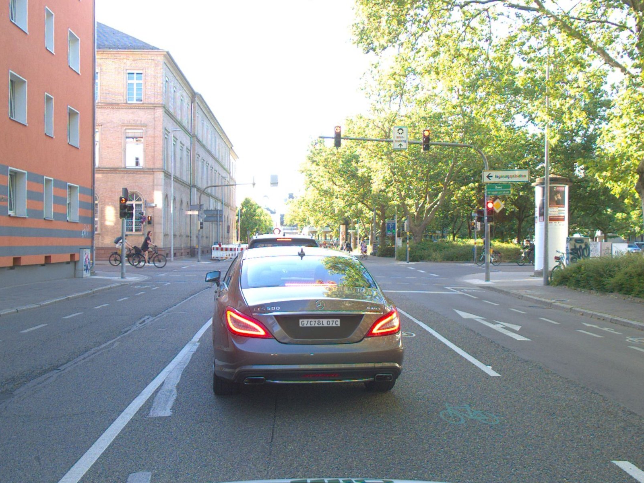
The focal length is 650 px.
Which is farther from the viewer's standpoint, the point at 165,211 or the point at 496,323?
the point at 165,211

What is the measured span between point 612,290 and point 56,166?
18.5 metres

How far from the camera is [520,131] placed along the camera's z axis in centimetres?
4610

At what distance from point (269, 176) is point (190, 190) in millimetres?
11076

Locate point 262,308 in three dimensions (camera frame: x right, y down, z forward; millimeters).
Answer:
(-522, 553, 5667)

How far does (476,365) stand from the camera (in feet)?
27.0

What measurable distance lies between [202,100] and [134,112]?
48.2ft

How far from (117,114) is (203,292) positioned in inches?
1104

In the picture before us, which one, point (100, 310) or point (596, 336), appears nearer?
point (596, 336)

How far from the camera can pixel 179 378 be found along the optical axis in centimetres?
731

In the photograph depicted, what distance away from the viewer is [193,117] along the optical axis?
56304 mm

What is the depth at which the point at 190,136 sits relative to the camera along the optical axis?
5507 centimetres

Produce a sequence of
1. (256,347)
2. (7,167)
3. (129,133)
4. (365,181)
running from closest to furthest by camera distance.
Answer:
1. (256,347)
2. (7,167)
3. (129,133)
4. (365,181)

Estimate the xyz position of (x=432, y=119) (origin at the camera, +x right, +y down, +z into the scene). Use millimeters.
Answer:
(7685, -8062, 45233)

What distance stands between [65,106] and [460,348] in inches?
756

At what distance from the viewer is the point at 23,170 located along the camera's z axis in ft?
65.2

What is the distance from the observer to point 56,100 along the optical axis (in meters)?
22.7

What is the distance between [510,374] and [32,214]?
17476mm

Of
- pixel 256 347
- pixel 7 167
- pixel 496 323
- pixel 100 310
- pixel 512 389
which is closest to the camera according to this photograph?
pixel 256 347

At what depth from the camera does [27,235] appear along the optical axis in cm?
2023

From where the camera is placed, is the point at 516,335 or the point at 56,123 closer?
the point at 516,335

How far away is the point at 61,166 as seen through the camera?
76.2 ft

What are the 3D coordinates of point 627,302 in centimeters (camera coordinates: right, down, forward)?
(767, 147, 1652)
